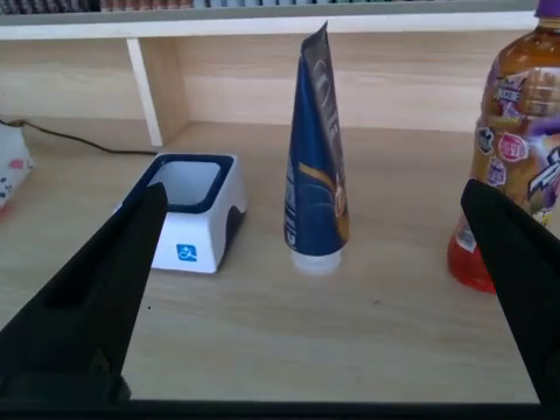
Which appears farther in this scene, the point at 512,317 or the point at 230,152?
the point at 230,152

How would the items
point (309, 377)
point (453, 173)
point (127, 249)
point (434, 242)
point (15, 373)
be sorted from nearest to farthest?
point (15, 373) < point (127, 249) < point (309, 377) < point (434, 242) < point (453, 173)

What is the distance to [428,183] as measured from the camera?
1.500ft

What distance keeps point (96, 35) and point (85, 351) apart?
1.838ft

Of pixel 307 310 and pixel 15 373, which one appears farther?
pixel 307 310

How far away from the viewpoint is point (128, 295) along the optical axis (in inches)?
3.59

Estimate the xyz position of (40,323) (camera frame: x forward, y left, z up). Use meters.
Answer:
(0.071, 0.044, -0.021)

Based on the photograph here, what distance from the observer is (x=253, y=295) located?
1.082 feet

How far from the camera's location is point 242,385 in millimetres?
262

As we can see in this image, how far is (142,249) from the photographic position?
10.0cm

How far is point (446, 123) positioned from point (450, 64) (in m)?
0.09

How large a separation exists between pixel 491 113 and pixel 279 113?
40.5cm

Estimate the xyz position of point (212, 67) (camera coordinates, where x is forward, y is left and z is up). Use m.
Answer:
(0.599, 0.105, 0.225)

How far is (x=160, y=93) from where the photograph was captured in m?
0.59

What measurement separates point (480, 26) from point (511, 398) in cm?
35.3

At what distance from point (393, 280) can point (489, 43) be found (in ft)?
1.15

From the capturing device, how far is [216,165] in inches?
15.51

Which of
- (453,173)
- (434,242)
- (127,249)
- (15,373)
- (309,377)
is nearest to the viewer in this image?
(15,373)

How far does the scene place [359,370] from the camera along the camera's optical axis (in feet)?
0.87

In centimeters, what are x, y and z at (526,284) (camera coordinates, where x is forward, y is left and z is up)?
(8.7, -5.8, -1.7)

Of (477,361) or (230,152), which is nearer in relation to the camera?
(477,361)

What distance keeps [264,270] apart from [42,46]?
60.3cm

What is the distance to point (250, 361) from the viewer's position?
0.28m
